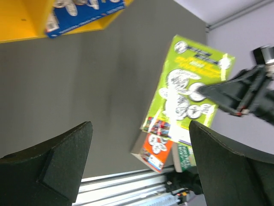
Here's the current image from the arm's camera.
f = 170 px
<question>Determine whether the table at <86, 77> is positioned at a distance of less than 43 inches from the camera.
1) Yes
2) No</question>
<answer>1</answer>
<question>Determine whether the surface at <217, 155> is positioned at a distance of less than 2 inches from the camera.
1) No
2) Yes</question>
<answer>1</answer>
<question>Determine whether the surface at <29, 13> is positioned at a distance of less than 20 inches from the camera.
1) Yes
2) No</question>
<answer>1</answer>
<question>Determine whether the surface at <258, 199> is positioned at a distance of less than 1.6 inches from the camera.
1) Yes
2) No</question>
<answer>2</answer>
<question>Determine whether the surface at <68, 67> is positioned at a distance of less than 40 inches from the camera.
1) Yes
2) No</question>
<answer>1</answer>
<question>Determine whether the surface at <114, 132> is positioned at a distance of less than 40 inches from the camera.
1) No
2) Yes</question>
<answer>2</answer>
